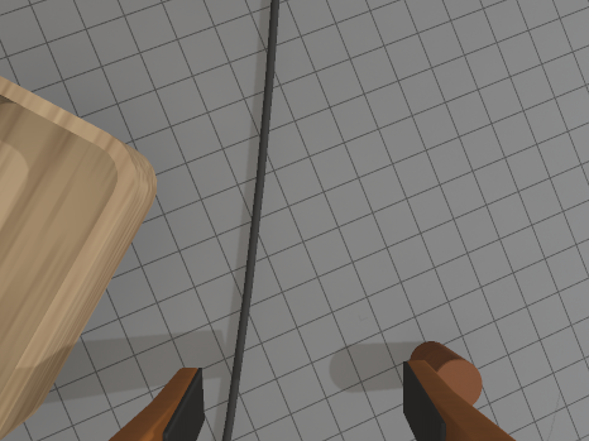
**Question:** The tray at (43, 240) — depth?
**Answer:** about 16.3 cm

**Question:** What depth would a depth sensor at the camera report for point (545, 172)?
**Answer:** about 18.0 cm

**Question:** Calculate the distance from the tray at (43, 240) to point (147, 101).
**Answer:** about 6.9 cm

